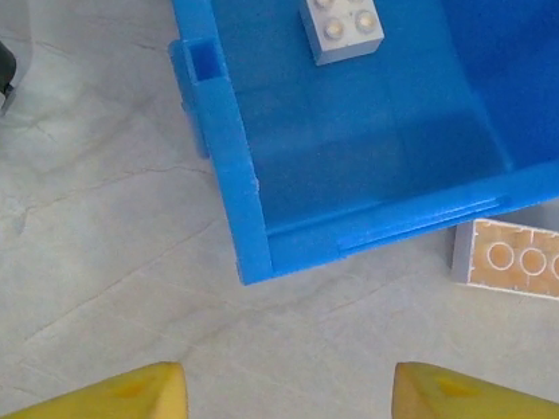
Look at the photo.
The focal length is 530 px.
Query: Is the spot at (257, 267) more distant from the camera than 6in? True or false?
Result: True
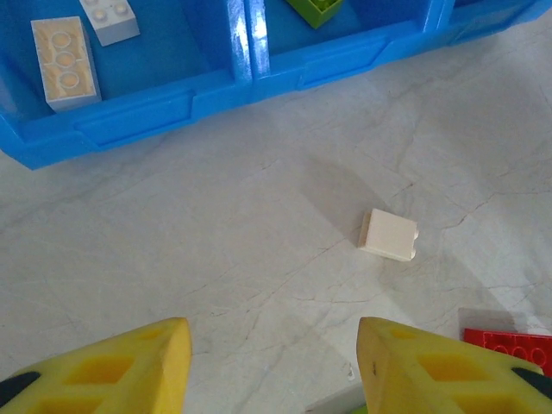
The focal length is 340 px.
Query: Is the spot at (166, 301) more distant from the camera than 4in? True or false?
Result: True
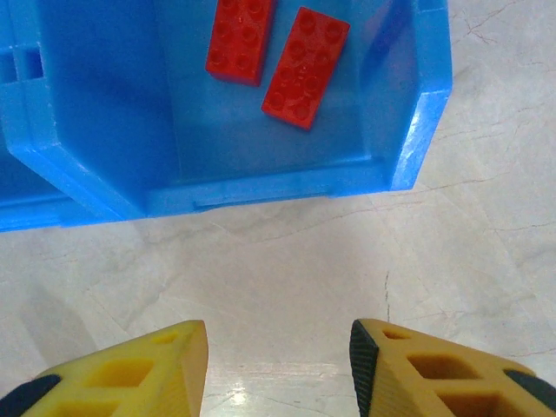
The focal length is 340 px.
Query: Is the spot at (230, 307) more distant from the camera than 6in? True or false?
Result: True
